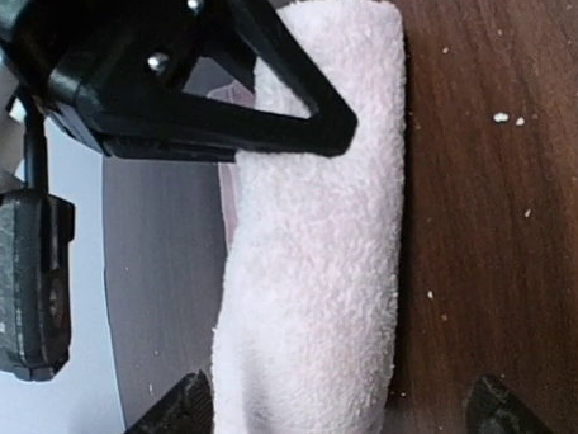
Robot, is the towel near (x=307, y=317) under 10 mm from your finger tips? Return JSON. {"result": false}
